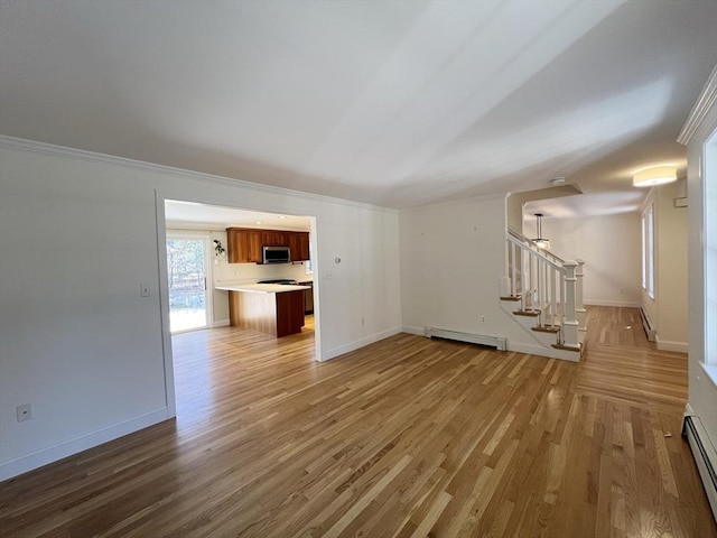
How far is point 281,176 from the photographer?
10.6 feet

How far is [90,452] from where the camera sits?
2357mm

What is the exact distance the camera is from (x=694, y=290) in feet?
7.44

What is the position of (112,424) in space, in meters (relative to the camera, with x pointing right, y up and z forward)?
(-2.11, -1.33, 2.53)

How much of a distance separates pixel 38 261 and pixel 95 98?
1.38 meters

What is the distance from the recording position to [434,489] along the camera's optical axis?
6.02ft

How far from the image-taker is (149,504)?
1801 millimetres

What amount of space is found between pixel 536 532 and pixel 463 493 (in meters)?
0.39

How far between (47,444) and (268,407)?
5.31ft

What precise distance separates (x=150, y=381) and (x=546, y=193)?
6.02 m

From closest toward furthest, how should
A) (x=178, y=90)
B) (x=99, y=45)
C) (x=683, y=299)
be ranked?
(x=99, y=45) < (x=178, y=90) < (x=683, y=299)

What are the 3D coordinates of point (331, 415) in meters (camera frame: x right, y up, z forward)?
(-0.26, -1.37, 2.76)

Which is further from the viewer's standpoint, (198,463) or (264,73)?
(198,463)

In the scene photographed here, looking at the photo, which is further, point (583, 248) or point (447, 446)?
point (583, 248)

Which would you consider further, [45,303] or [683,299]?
[683,299]

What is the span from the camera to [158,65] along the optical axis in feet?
5.00

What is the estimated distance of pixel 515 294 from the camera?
15.3ft

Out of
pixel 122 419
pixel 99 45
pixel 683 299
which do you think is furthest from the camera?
pixel 683 299

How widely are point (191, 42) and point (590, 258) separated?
32.0 feet

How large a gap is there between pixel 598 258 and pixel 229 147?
932 centimetres

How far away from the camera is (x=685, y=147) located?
9.32 feet

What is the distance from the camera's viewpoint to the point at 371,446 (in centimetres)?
228

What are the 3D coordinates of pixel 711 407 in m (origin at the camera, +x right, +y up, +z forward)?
(2.26, -0.89, 1.89)
